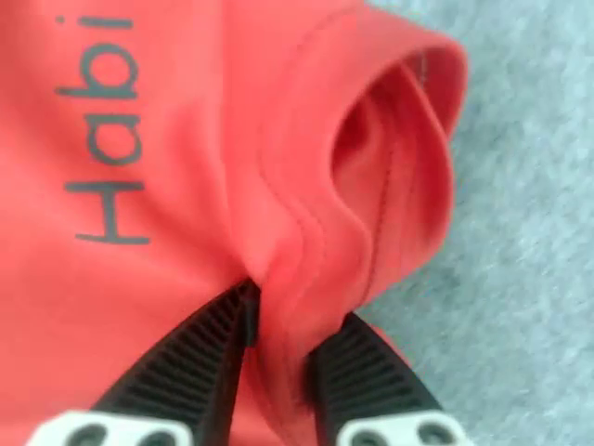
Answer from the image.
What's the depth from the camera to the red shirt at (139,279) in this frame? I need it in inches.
5.0
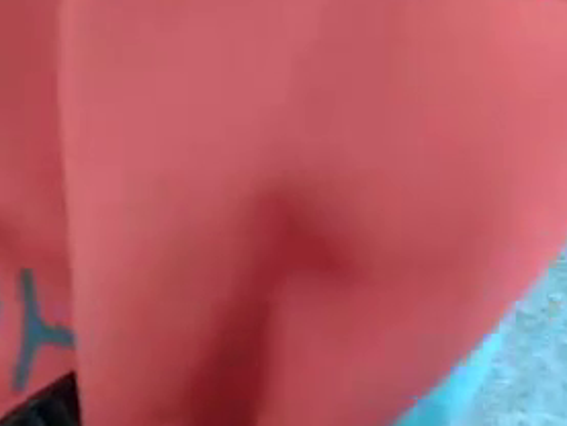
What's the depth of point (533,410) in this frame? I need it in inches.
7.7
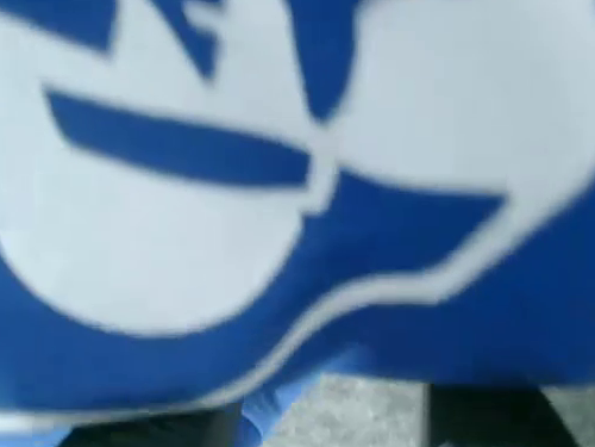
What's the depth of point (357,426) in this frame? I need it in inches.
5.7
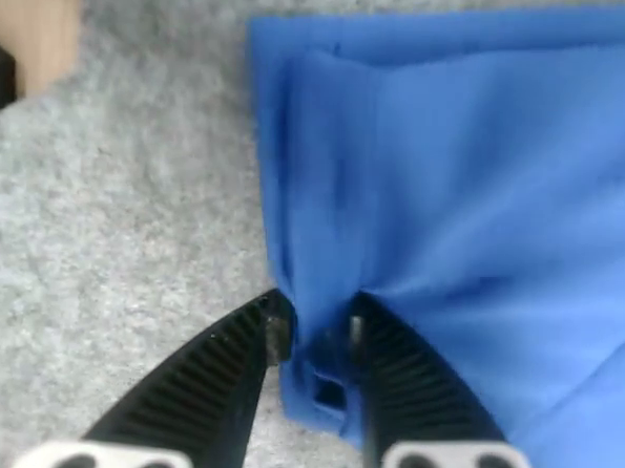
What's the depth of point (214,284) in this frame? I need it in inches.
4.6
